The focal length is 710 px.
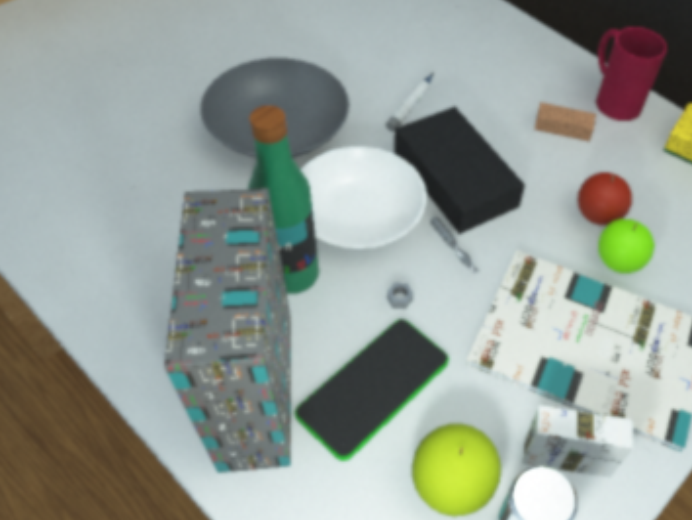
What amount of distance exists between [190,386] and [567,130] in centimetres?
62.2

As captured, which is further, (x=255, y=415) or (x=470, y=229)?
(x=470, y=229)

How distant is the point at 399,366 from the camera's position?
730 millimetres

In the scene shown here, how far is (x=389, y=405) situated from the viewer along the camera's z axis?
27.76 inches

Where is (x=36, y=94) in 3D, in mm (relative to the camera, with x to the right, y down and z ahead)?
(-396, -214, 997)

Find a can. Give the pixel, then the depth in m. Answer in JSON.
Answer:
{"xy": [532, 519], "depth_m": 0.510}

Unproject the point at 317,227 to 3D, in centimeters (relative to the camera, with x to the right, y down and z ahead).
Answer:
(-3.1, -3.7, 83.5)

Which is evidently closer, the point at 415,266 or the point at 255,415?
the point at 255,415

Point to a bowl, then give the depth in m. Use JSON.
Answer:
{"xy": [282, 86], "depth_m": 0.982}

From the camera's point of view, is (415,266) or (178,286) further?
(415,266)

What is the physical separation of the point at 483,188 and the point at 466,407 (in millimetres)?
265

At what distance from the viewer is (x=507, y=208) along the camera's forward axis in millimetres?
848

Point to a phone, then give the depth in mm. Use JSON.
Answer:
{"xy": [370, 390], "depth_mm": 716}

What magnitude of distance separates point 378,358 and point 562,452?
0.687ft

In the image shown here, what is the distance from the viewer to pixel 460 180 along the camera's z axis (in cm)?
83.3

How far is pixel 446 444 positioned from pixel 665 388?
0.261 m

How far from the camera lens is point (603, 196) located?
79.8 centimetres

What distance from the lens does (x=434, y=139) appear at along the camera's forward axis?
0.875 metres

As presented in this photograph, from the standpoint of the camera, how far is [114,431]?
1.539 meters

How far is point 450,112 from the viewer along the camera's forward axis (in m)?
0.904
